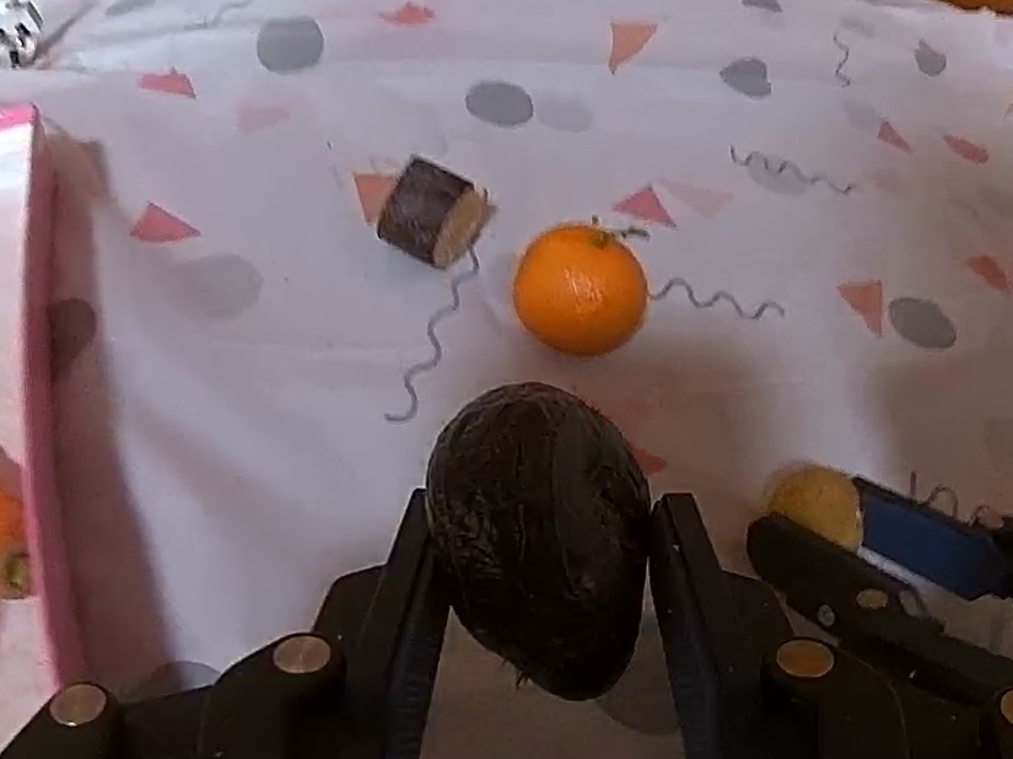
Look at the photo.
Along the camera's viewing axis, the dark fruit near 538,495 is 9.8 cm out.
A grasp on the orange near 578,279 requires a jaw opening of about 3.9 cm.
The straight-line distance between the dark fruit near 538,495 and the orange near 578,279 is 12.4 cm.
